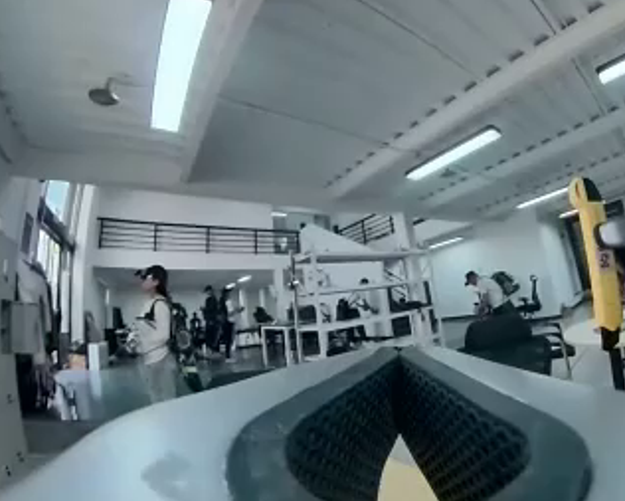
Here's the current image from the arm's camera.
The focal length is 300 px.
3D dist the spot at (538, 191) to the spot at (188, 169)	511 cm.
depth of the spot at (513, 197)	415 cm.
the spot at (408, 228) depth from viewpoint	441 cm.
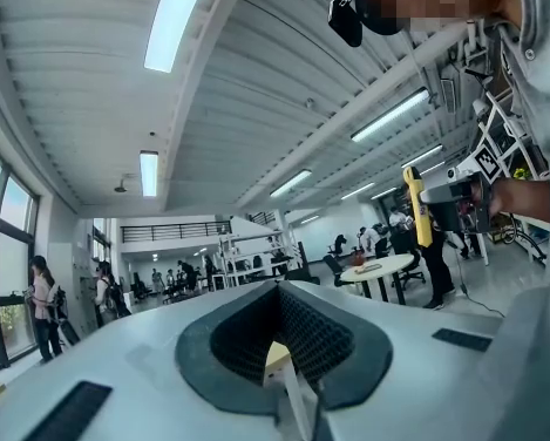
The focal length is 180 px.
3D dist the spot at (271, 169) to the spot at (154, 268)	608 cm.
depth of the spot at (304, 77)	154 cm.
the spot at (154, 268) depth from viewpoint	615 cm.
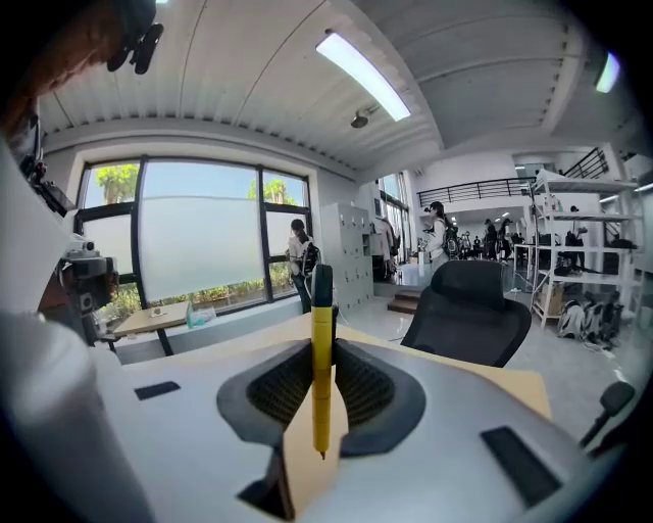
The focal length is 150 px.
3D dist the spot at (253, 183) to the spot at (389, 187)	447 cm.
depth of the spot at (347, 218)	246 cm.
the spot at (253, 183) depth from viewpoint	217 cm.
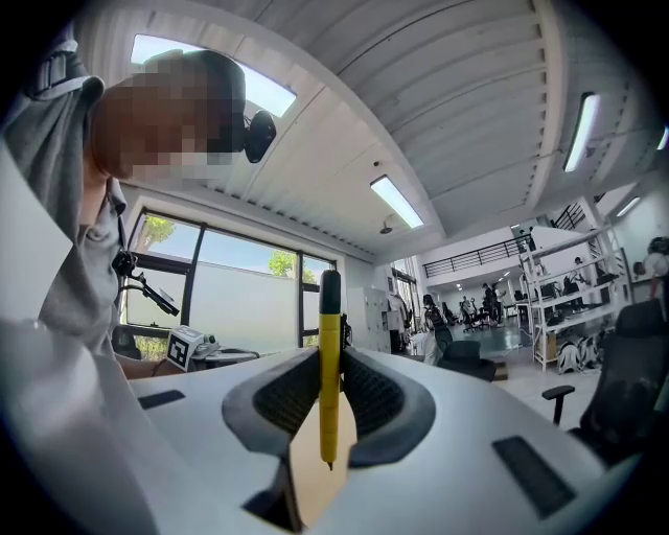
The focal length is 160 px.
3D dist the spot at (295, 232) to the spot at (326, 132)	164 cm.
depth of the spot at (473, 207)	218 cm.
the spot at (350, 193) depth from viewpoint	207 cm.
